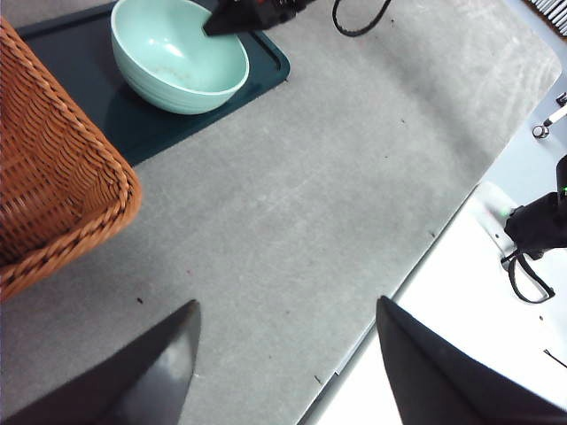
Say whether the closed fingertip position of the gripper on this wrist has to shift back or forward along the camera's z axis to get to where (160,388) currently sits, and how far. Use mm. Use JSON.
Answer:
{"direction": "back", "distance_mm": 31}

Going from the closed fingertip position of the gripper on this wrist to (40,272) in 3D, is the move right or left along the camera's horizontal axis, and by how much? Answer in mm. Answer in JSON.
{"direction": "left", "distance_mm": 149}

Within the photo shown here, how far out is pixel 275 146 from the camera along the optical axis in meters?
0.427

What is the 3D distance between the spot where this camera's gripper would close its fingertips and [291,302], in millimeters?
240

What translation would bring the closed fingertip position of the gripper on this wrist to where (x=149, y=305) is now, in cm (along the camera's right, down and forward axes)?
(-10.9, 4.1, 18.7)

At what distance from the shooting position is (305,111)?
46.7cm

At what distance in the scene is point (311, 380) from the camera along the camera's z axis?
1.099 feet

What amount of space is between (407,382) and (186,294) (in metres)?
0.256

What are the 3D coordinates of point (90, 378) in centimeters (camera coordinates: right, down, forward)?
(-3.9, 3.3, 8.0)

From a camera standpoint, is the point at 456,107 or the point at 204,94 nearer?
the point at 204,94

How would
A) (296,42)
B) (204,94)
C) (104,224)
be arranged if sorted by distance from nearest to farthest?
(104,224)
(204,94)
(296,42)

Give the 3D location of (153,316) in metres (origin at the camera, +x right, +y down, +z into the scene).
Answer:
(-0.104, 0.079, 0.309)

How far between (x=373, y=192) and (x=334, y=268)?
11.2 centimetres

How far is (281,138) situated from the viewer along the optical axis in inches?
17.12

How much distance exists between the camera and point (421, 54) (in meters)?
0.615

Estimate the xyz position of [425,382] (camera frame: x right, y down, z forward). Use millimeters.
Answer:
(29, 36, 86)

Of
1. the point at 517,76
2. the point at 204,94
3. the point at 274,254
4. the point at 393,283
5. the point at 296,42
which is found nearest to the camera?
the point at 204,94

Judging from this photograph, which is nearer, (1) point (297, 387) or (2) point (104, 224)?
(2) point (104, 224)

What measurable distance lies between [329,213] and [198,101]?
168mm

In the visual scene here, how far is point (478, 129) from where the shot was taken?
58.9 cm

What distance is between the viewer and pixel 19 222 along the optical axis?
29.1 centimetres

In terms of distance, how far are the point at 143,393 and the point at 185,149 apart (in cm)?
32.1

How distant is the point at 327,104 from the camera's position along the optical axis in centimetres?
48.6

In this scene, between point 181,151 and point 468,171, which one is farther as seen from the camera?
point 468,171

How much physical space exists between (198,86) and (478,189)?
37.1 centimetres

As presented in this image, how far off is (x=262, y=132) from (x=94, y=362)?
263 mm

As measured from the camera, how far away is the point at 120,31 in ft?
1.184
